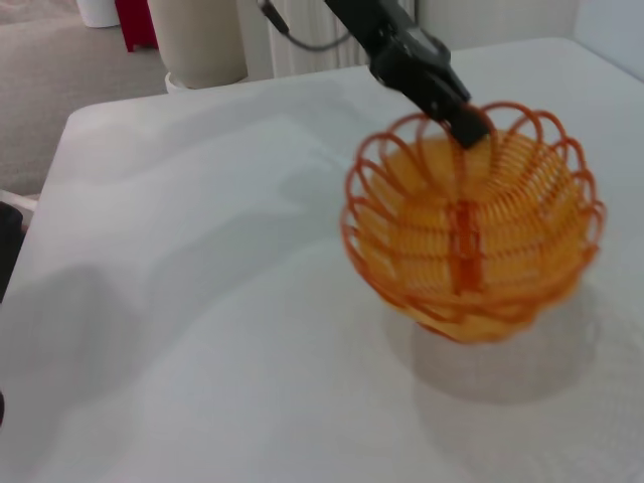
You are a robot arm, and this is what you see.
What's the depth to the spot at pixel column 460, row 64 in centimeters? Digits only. 69.4
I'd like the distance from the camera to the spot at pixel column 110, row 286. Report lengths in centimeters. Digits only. 42.2
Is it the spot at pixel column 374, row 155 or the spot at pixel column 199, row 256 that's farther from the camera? spot at pixel column 374, row 155
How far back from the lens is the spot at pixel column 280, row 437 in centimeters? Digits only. 31.0
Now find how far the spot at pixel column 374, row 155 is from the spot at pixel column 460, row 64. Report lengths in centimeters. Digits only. 22.8
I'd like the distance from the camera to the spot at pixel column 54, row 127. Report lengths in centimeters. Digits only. 235.7
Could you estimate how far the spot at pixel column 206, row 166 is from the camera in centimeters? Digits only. 55.1
